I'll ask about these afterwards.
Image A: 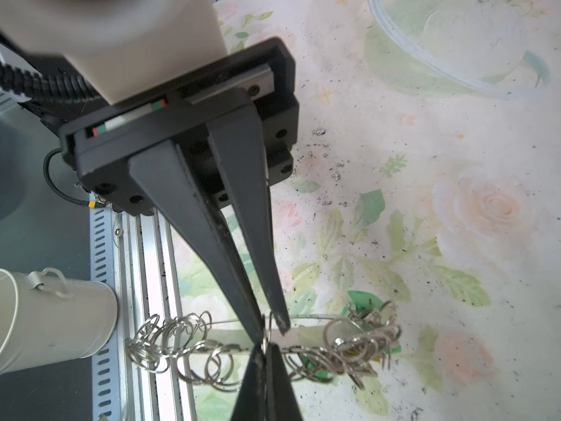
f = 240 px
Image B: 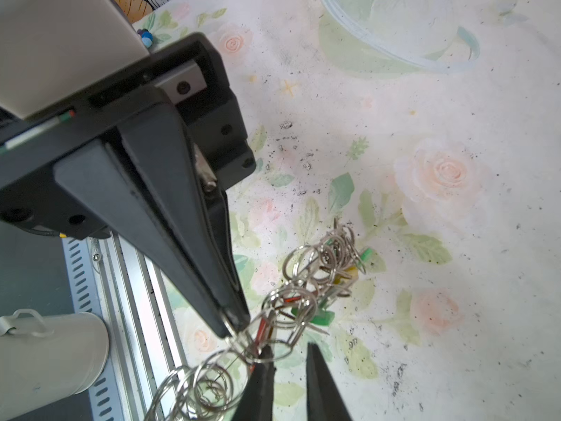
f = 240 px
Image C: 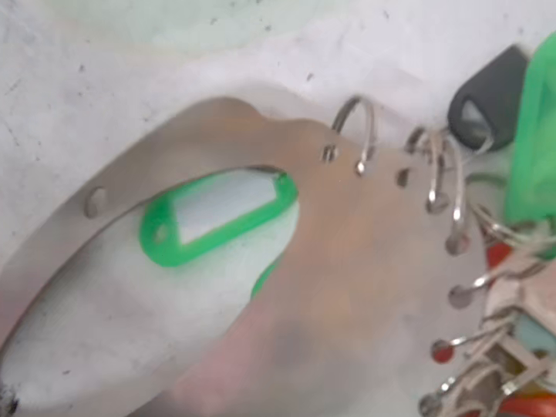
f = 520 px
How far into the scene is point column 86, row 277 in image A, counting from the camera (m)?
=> The camera is separated from point column 86, row 277 in image A by 0.33 m.
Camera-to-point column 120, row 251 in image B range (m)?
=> The scene depth at point column 120, row 251 in image B is 0.35 m.
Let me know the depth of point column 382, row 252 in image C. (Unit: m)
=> Looking through the camera, point column 382, row 252 in image C is about 0.12 m away.
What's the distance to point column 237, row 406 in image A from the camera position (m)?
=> Point column 237, row 406 in image A sits 0.06 m from the camera.
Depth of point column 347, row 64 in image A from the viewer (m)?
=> Looking through the camera, point column 347, row 64 in image A is about 0.37 m away.
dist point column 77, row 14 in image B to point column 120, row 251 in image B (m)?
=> The actual distance between point column 77, row 14 in image B and point column 120, row 251 in image B is close to 0.34 m.
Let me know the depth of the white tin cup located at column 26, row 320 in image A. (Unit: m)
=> The camera sees the white tin cup located at column 26, row 320 in image A at a depth of 0.20 m.
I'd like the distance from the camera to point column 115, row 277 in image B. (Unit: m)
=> The picture puts point column 115, row 277 in image B at a depth of 0.34 m.
